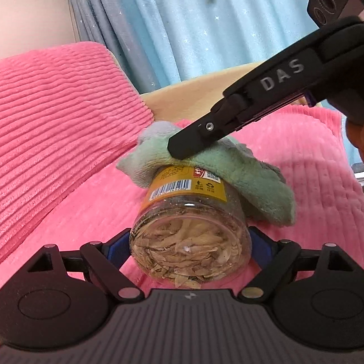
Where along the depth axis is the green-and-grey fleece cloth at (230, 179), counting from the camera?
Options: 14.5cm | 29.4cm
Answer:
14.5cm
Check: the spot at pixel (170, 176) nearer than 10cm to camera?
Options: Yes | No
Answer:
No
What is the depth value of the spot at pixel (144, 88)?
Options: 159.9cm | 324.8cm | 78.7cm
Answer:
78.7cm
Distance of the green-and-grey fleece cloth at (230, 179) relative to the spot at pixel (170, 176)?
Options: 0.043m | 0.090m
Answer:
0.043m
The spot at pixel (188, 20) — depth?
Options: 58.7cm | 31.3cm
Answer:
58.7cm
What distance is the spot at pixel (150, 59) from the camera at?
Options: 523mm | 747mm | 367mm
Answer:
747mm
